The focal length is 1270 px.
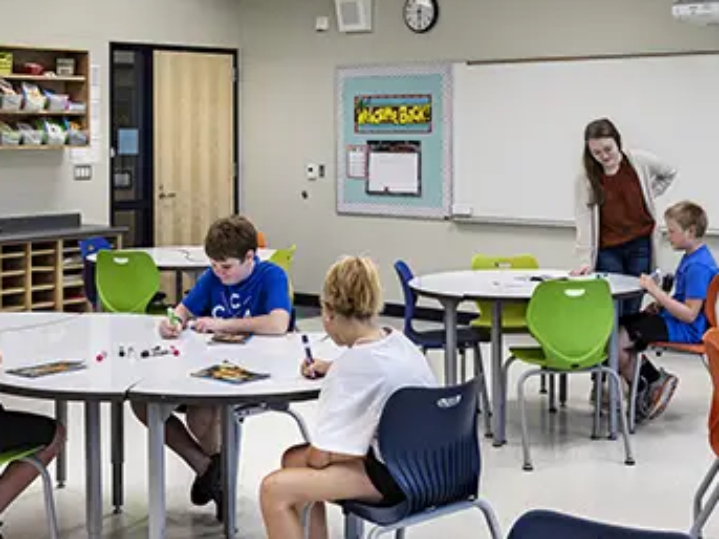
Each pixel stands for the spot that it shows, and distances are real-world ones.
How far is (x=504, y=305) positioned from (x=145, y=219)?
475 cm

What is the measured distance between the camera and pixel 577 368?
600 centimetres

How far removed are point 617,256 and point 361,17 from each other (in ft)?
12.8

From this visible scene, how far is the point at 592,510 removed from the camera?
5278 millimetres

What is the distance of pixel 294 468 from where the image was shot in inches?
148

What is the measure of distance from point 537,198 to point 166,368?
5.79 metres

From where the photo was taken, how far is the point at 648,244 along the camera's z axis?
23.9 ft

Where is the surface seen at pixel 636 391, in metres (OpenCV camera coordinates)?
(1.46, 0.64, 6.78)

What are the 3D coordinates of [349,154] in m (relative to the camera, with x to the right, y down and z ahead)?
(-0.09, -0.97, 10.67)

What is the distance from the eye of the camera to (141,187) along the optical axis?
10.5m

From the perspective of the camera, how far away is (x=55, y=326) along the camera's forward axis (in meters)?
5.14

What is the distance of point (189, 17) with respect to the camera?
421 inches

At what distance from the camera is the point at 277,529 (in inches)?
142

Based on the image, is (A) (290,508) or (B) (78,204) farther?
(B) (78,204)

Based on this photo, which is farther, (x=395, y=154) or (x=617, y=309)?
(x=395, y=154)

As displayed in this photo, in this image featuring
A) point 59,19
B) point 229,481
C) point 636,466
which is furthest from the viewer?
point 59,19

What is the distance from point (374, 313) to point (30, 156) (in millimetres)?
6557

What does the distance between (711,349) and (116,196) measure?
22.5 ft

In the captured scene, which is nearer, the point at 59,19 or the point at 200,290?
the point at 200,290

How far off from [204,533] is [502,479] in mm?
1518

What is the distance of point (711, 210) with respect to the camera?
8726 mm

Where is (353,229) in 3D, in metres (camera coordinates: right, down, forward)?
(-0.06, -0.34, 10.69)

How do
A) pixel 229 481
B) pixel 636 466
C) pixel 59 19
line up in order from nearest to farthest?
pixel 229 481 → pixel 636 466 → pixel 59 19
